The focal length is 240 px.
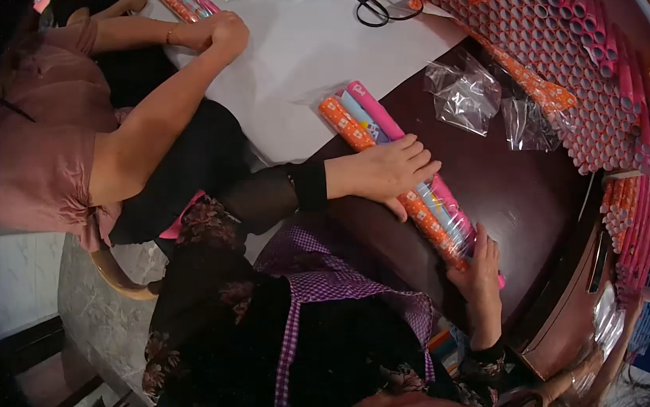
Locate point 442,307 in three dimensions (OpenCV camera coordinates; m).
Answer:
(0.214, 0.195, 0.381)

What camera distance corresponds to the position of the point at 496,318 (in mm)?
297

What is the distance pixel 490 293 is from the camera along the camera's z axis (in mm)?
304

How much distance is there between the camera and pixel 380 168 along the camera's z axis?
0.334m

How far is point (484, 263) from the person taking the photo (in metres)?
0.313

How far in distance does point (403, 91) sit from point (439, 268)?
328mm

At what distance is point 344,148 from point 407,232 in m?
0.181

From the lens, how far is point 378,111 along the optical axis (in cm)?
36.9

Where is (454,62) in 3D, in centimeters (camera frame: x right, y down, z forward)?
(27.4, -30.7, 40.2)

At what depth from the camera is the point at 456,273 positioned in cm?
35.0

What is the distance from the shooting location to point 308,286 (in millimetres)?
289

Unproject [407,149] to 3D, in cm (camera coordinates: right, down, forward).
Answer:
(12.4, -8.2, 34.7)

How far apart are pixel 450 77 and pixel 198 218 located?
50.3cm

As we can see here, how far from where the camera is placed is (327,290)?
0.281m

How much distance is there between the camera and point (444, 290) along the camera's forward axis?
37.8 centimetres

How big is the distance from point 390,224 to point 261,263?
0.304 meters
